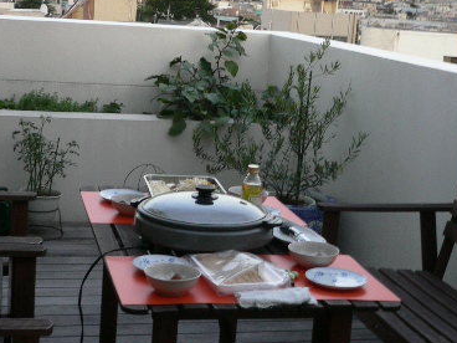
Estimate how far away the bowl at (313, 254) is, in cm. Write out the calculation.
Opposite edges: (288, 253), (339, 253)
Actual size: about 15.1 cm
Apparent size = 339 - 288 = 51 px
Focal length: about 800 px
Depth = focal length * actual size / apparent size = 800 * 15.1 / 51 = 236.9 cm
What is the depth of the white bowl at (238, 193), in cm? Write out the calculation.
Opposite edges: (228, 189), (268, 196)
Actual size: about 15.4 cm
Apparent size = sqrt((268 - 228)^2 + (196 - 189)^2) = 41 px
Depth = focal length * actual size / apparent size = 800 * 15.4 / 41 = 300.5 cm
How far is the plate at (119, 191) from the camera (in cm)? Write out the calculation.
Opposite edges: (99, 192), (145, 194)
Actual size: about 17.3 cm
Apparent size = sqrt((145 - 99)^2 + (194 - 192)^2) = 46 px
Depth = focal length * actual size / apparent size = 800 * 17.3 / 46 = 300.9 cm
